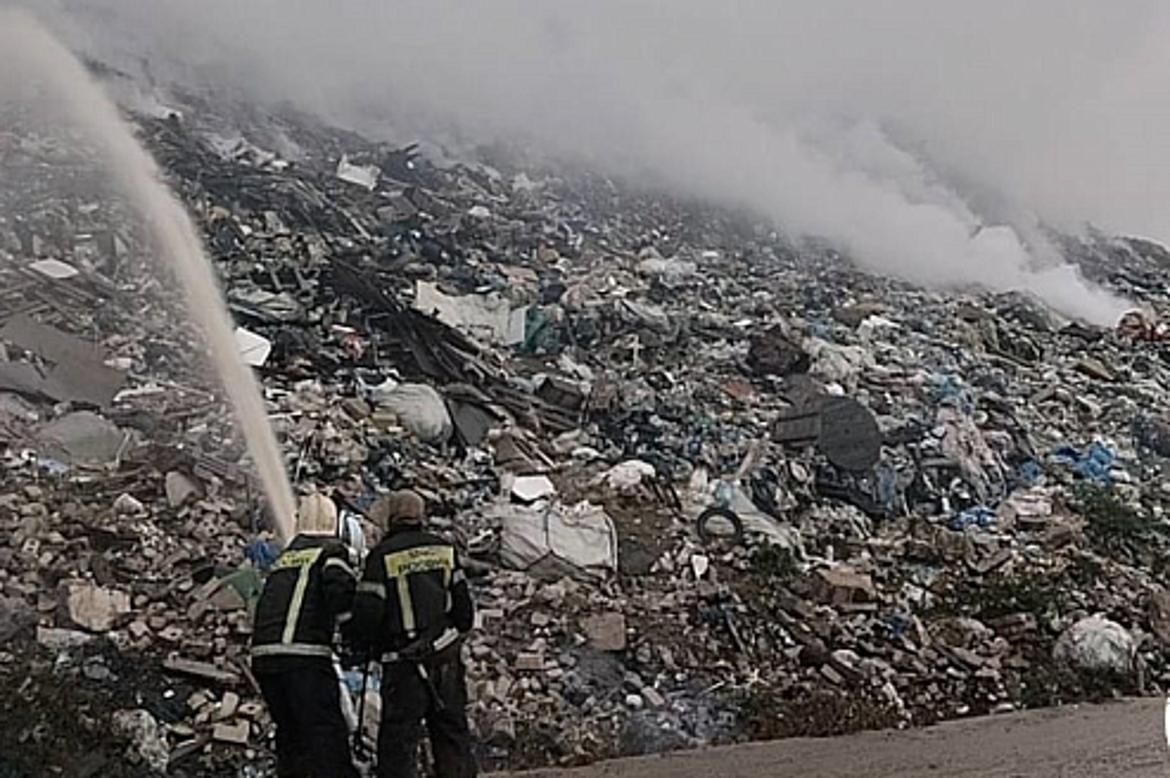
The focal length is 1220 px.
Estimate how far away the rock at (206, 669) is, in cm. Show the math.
Endpoints: (161, 661), (243, 681)
Real size ≈ 36.0 cm
Size in pixels = √((243 - 161)² + (681 - 661)²) = 84 px
Depth = focal length × real size / size in pixels = 1220 × 36.0 / 84 = 522.9 cm
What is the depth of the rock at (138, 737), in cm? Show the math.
Endpoints: (127, 708), (162, 774)
Real size ≈ 29.0 cm
Size in pixels = √((162 - 127)² + (774 - 708)²) = 75 px
Depth = focal length × real size / size in pixels = 1220 × 29.0 / 75 = 471.7 cm
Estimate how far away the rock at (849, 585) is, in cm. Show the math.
Endpoints: (815, 585), (875, 587)
Real size ≈ 36.5 cm
Size in pixels = √((875 - 815)² + (587 - 585)²) = 60 px
Depth = focal length × real size / size in pixels = 1220 × 36.5 / 60 = 742.2 cm
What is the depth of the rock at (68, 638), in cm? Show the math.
Endpoints: (36, 636), (94, 638)
Real size ≈ 25.4 cm
Size in pixels = √((94 - 36)² + (638 - 636)²) = 58 px
Depth = focal length × real size / size in pixels = 1220 × 25.4 / 58 = 534.3 cm
